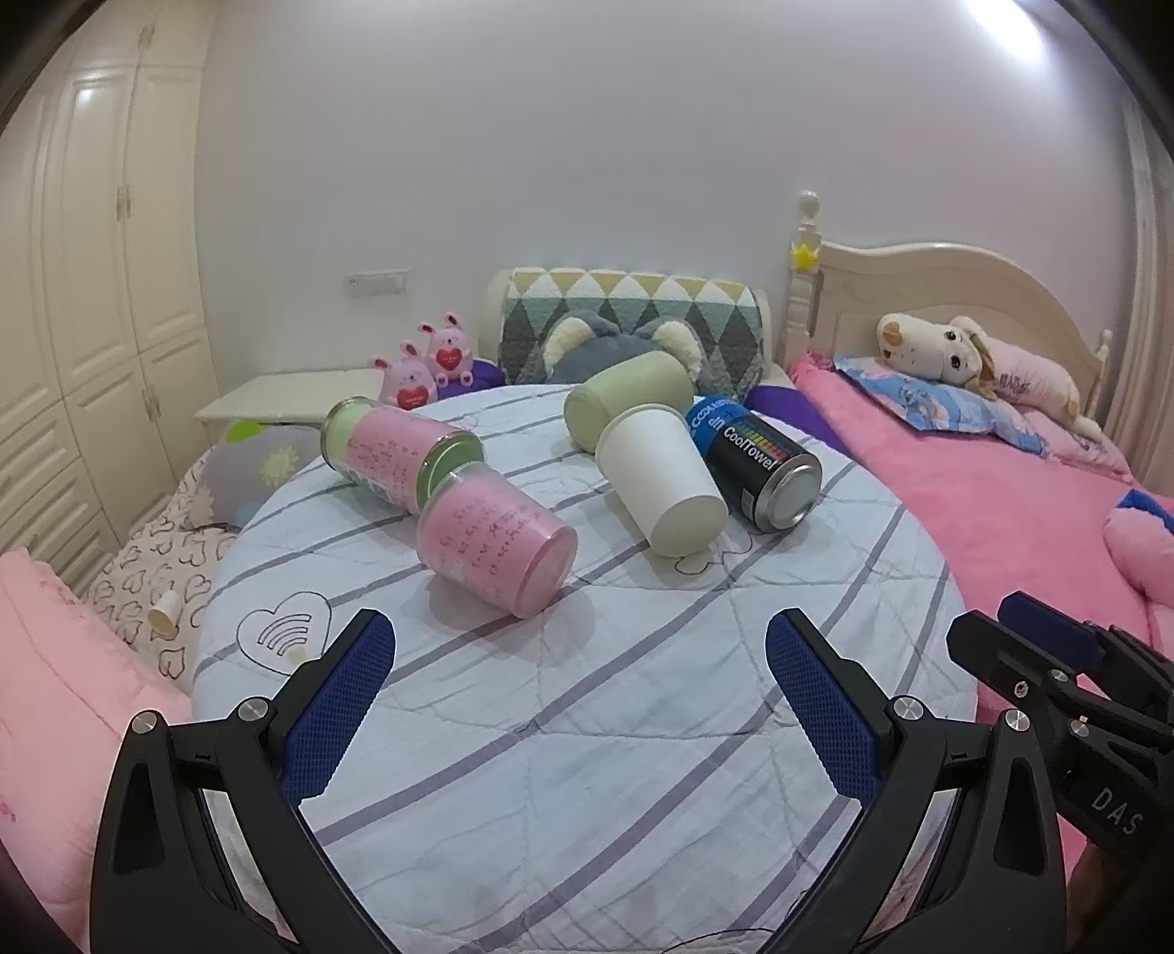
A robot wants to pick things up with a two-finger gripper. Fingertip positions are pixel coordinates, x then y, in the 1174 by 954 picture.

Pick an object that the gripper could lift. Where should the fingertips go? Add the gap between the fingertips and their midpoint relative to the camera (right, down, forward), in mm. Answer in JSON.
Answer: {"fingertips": [[438, 592], [550, 505]], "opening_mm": 90, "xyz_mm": [-40, 33, 236]}

